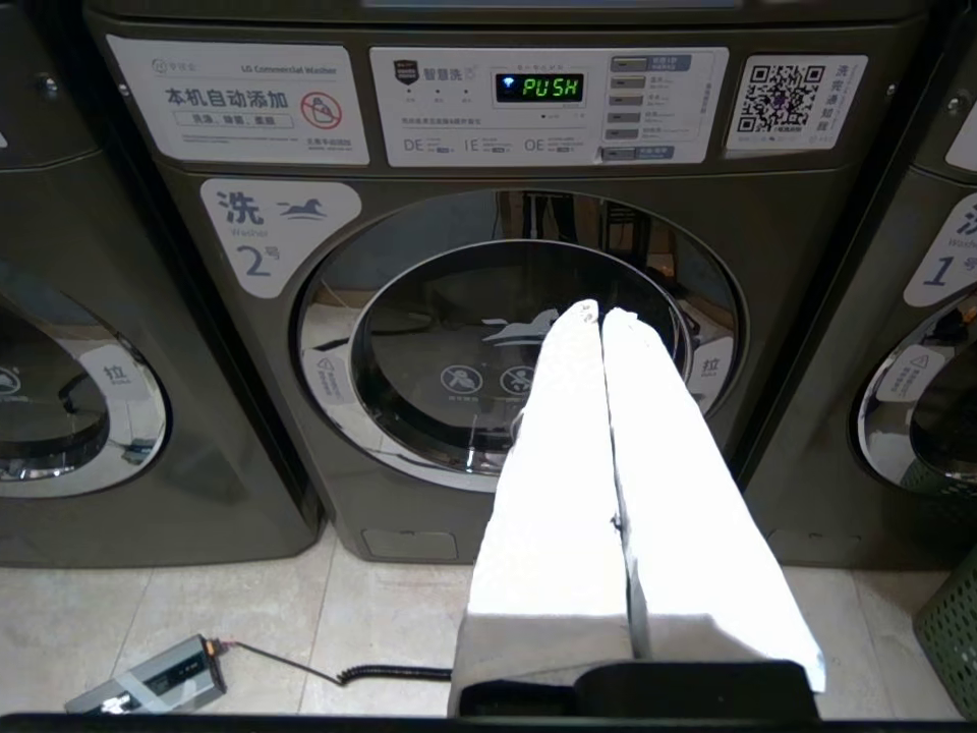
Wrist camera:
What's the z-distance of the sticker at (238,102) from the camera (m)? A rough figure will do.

0.54

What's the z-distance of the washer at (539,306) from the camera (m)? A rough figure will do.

0.76

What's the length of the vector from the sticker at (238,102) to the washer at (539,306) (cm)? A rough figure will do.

36

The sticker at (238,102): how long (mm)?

182

